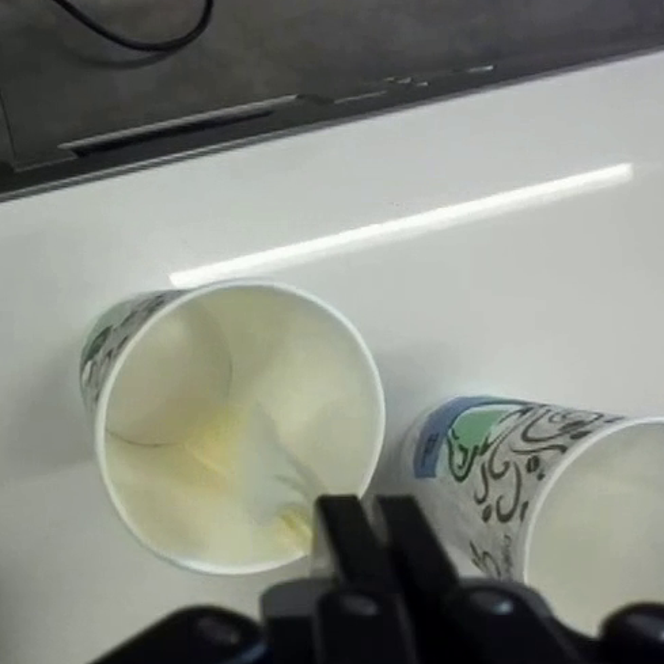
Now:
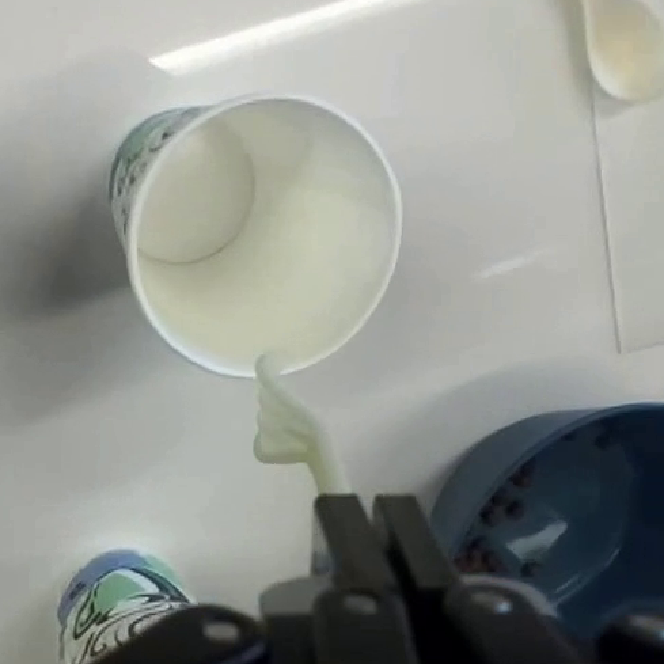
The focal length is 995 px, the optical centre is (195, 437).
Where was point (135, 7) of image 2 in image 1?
[443, 308]
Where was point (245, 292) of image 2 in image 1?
[549, 567]
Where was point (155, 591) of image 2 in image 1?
out of view
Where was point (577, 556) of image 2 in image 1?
out of view
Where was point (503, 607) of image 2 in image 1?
on the gripper
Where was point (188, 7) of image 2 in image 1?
[486, 309]
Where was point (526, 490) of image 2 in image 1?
out of view
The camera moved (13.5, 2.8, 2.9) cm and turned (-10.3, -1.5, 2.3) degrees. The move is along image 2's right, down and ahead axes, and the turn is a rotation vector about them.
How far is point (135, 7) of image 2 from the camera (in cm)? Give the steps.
Match in image 1: (443, 308)
Lens distortion: small
Without the rotation = (443, 308) rotated by (10.3, 1.5, -2.3) degrees = (473, 107)
Disparity in x = 473 - 135 = 338 px
Pixels from centre = 473 - 195 = 278 px
Depth = (focal length * move right - pixels from centre * move ahead) / disparity = (995 * 13.5 - 278 * 2.9) / 338 = (13432.5 - 806.2) / 338 = 12626.3 / 338 = 37.4 cm
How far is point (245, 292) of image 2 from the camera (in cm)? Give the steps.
Match in image 1: (549, 567)
Lens distortion: small
Without the rotation = (549, 567) rotated by (10.3, 1.5, -2.3) degrees = (578, 373)
Disparity in x = 578 - 245 = 333 px
Pixels from centre = 578 - 195 = 383 px
Depth = (focal length * move right - pixels from centre * move ahead) / disparity = (995 * 13.5 - 383 * 2.9) / 333 = (13432.5 - 1110.7) / 333 = 12321.8 / 333 = 37.0 cm
